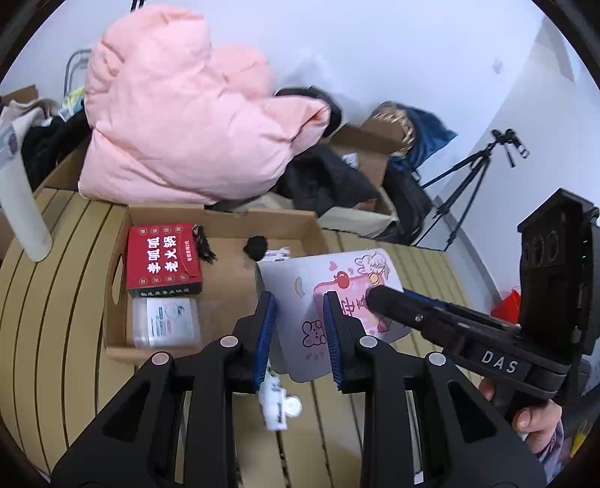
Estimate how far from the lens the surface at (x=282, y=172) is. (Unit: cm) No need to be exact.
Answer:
Its depth is about 43 cm.
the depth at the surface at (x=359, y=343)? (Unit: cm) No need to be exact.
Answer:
Its depth is about 8 cm.
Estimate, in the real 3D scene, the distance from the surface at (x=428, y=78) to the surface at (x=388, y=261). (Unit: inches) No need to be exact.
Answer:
About 40 in.
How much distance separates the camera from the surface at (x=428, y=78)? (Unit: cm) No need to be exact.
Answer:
Close to 70 cm.
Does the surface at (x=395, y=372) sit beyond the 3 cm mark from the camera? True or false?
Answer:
true
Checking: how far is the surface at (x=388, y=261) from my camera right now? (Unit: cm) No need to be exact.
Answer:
It's about 17 cm away.
